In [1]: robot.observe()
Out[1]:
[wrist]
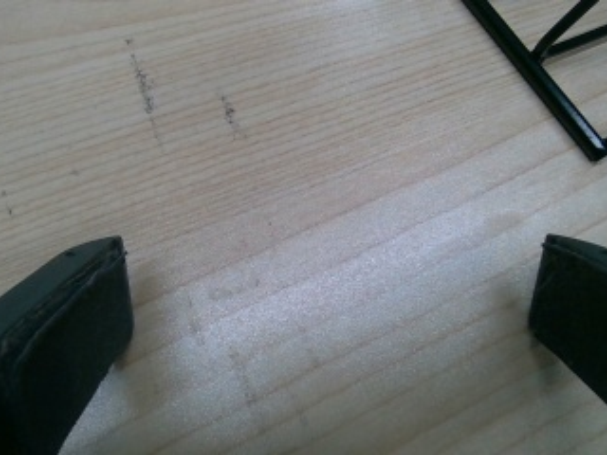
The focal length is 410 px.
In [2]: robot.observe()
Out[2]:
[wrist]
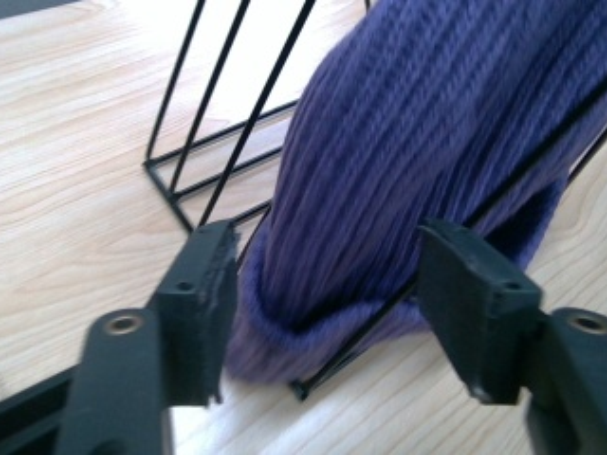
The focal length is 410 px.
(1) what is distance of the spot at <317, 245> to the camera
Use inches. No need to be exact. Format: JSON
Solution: {"estimate_in": 5}
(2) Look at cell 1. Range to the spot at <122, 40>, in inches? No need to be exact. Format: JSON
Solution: {"estimate_in": 5}
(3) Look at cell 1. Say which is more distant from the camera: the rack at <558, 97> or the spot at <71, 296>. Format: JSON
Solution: {"estimate": "rack at <558, 97>"}
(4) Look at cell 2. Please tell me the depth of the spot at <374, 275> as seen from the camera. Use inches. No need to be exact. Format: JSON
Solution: {"estimate_in": 6}
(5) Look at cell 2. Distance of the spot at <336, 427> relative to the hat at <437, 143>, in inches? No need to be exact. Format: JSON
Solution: {"estimate_in": 5}
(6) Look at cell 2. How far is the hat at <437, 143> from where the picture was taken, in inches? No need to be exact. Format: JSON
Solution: {"estimate_in": 5}
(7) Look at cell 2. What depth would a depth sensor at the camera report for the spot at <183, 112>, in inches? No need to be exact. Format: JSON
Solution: {"estimate_in": 11}
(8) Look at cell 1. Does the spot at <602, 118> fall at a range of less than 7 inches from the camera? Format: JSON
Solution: {"estimate": true}
